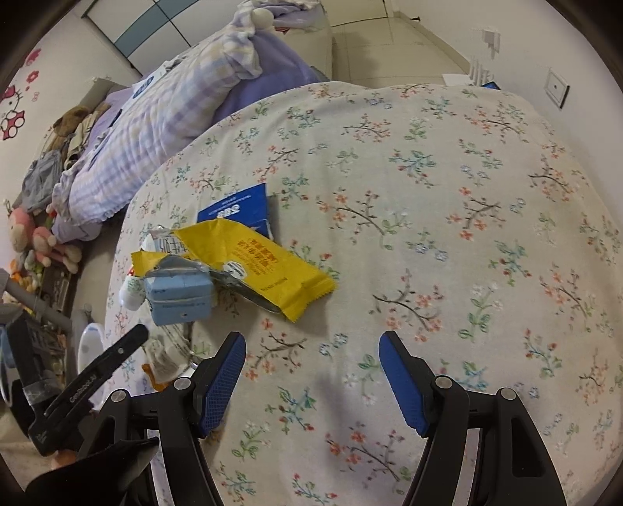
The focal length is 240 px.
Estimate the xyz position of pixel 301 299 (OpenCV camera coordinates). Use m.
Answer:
(-0.008, 0.018, 0.167)

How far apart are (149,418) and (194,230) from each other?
0.154 meters

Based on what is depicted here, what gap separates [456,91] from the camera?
0.201 m

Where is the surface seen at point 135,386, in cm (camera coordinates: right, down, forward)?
(-23.2, 14.7, 22.4)

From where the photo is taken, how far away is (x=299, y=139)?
247 millimetres

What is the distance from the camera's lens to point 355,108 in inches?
9.41

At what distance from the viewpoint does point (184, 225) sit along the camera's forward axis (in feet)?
0.892

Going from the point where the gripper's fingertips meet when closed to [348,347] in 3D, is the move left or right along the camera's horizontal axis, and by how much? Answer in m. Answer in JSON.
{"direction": "right", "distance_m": 0.024}

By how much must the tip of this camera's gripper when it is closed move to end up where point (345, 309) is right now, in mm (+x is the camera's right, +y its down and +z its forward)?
(23, -10, 50)

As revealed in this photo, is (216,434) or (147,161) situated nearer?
(216,434)

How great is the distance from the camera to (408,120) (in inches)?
8.57

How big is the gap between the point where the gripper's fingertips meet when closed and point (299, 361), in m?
0.057

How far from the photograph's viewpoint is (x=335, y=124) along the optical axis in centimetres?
24.4

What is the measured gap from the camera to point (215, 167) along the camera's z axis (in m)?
0.286

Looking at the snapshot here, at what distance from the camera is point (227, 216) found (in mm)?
222

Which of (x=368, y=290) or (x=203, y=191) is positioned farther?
(x=203, y=191)

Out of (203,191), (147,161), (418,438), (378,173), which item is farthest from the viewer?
(147,161)

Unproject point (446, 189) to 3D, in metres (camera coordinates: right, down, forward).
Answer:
(0.120, -0.077, 0.184)

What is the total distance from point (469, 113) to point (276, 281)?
28.9 centimetres

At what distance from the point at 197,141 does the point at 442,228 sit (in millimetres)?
354

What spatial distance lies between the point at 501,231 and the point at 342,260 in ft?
0.471

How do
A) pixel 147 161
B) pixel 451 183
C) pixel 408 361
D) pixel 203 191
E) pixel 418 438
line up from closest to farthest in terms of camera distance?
pixel 408 361, pixel 418 438, pixel 451 183, pixel 203 191, pixel 147 161

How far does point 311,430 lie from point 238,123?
0.376 meters

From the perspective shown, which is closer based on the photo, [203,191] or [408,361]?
[408,361]

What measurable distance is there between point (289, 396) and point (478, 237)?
7.82 inches

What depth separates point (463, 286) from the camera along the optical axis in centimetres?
15.7

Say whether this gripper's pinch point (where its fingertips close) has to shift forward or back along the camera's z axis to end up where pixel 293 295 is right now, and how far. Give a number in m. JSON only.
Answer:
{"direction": "forward", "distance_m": 0.034}
